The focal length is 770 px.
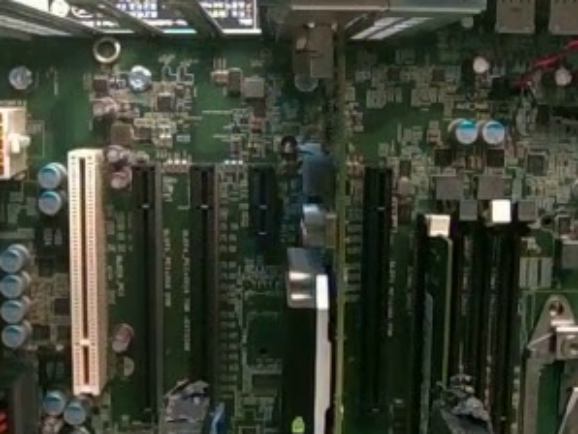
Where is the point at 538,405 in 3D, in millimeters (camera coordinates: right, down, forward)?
(93, 70, 288)

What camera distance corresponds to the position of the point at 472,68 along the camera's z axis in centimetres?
26.6

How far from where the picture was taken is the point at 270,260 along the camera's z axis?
27.8cm

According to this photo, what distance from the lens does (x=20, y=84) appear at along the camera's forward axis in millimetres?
265

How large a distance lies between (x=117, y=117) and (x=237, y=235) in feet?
0.197

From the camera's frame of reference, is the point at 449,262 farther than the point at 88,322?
No

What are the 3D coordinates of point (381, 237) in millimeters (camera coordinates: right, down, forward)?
(33, 7, 272)

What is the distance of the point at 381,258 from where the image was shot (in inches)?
10.77

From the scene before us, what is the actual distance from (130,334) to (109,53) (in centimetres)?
10.1

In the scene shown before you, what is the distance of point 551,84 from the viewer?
268 millimetres

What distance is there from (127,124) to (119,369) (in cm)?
9.0

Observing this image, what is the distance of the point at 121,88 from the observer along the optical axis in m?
0.267

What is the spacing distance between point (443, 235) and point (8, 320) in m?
0.154

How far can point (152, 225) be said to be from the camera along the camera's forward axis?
0.882 feet

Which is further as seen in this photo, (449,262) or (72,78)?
(72,78)

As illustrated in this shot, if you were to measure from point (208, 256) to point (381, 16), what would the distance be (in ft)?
0.420

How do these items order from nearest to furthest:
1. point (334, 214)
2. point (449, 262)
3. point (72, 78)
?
point (334, 214), point (449, 262), point (72, 78)

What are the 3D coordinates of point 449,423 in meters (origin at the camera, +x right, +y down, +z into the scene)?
(0.028, 0.036, 0.134)

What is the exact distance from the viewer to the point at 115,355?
28.0 centimetres

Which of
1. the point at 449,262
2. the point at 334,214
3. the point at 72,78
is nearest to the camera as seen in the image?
the point at 334,214

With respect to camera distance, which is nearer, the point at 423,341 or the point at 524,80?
the point at 524,80

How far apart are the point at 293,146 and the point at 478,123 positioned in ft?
0.214

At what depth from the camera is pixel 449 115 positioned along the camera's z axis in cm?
27.1
